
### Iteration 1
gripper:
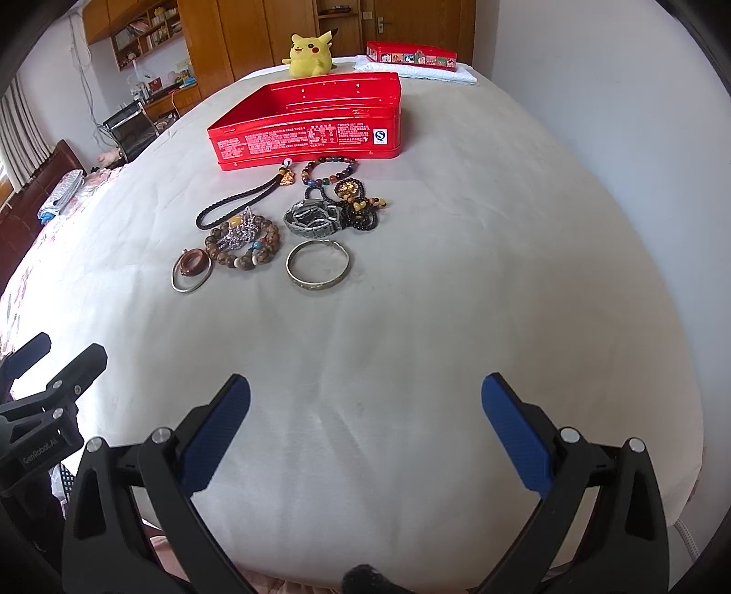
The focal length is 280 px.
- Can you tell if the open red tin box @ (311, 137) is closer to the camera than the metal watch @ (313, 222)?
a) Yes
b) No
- b

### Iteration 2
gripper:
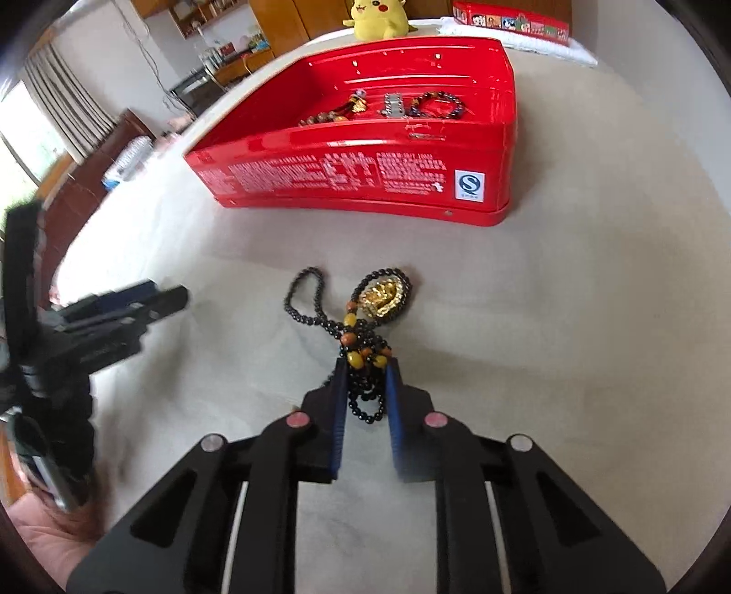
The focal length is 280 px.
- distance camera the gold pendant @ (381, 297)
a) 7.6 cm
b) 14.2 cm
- b
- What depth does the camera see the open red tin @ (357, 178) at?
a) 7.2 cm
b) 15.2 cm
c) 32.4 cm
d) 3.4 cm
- b
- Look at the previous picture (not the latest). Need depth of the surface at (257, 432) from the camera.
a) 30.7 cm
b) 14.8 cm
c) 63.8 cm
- b
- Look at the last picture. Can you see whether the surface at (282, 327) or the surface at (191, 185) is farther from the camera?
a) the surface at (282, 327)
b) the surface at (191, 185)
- b
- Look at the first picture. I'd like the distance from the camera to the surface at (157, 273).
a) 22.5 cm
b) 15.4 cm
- a
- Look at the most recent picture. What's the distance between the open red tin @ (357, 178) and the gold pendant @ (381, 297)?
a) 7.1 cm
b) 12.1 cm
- a
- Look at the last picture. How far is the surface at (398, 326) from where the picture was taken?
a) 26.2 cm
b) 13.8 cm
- b
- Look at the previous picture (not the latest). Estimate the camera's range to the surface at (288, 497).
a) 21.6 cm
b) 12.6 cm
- b
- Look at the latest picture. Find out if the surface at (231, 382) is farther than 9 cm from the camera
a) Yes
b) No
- a
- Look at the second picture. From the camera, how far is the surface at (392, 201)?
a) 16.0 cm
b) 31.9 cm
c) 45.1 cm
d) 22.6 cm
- a
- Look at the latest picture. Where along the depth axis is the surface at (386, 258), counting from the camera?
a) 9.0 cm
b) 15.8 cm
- b
